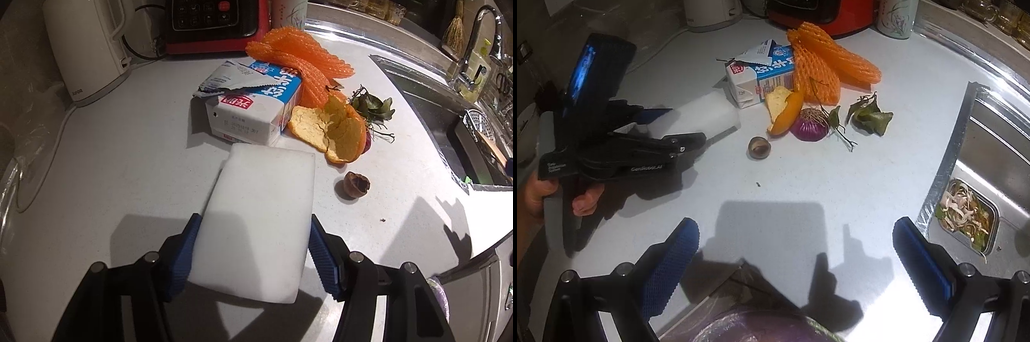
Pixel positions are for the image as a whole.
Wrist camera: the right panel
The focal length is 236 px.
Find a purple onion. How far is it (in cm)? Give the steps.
Location: (809, 128)
Edge pixels: (803, 141), (821, 110)
Size in the image = sqrt((821 - 803)^2 + (141 - 110)^2) = 36 px
Real size ≈ 4.1 cm
Distance = focal length * real size / size in the image = 236 * 4.1 / 36 = 26.9 cm
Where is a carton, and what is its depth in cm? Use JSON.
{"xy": [758, 78], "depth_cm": 28.0}
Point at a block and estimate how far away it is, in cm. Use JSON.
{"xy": [712, 112], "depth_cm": 25.1}
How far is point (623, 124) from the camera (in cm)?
20.2
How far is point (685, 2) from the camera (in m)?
0.444
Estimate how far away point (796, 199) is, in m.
0.224
